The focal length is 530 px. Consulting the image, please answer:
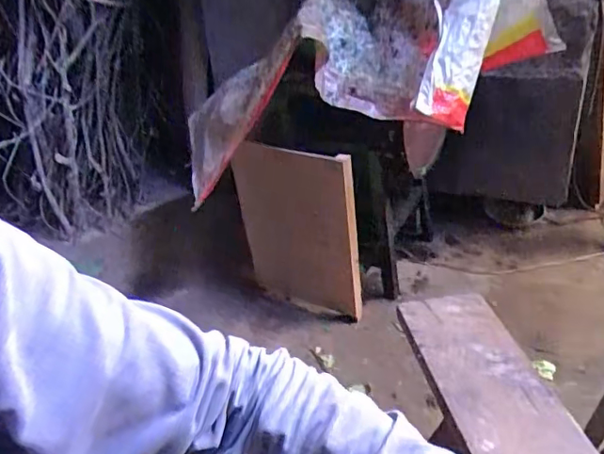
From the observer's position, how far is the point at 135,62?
6.319ft

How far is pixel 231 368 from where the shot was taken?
1.161 ft

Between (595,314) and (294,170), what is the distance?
34.18 inches

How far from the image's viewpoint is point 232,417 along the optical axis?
34.8 centimetres

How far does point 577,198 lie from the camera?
1743mm

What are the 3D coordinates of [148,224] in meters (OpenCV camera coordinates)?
(-0.627, -0.010, 2.163)

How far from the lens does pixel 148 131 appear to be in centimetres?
206.0

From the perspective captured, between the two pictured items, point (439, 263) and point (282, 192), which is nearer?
point (282, 192)

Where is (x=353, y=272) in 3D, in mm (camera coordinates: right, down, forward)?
(138, 123, 1428)

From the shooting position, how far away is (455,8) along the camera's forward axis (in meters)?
1.178

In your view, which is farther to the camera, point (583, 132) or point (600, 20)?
point (583, 132)

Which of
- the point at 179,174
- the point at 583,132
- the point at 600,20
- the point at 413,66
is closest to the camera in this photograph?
the point at 413,66

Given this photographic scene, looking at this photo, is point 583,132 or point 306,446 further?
point 583,132

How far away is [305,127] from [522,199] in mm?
852

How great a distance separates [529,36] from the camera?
1265mm

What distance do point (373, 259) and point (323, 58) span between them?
2.085ft

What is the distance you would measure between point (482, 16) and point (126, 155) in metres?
1.467

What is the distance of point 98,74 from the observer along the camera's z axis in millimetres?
1956

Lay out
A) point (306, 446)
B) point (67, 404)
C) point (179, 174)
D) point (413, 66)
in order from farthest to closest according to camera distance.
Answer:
point (179, 174)
point (413, 66)
point (306, 446)
point (67, 404)

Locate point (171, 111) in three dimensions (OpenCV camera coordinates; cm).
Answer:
(-49.0, -43.3, 199.4)

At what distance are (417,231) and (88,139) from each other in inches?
51.19

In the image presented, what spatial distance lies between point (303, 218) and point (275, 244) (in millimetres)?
141

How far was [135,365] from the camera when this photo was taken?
0.999ft
